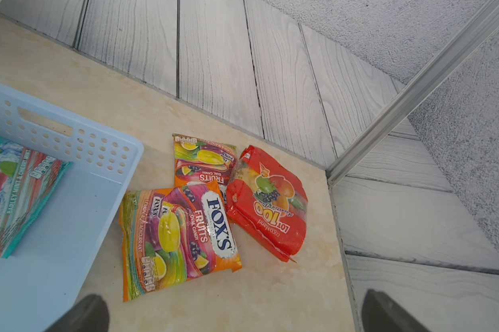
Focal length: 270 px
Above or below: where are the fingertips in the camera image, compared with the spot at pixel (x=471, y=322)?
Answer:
In the camera image, the fingertips are above the spot at pixel (x=471, y=322).
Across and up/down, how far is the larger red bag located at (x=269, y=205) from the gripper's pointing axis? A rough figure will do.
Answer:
To center the larger red bag located at (x=269, y=205) on the tool axis, the gripper moves 0.05 metres right and 0.18 metres down.
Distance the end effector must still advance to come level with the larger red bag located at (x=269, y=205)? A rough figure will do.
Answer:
The larger red bag located at (x=269, y=205) is 0.28 metres ahead.
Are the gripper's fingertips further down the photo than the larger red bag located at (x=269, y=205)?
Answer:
Yes.
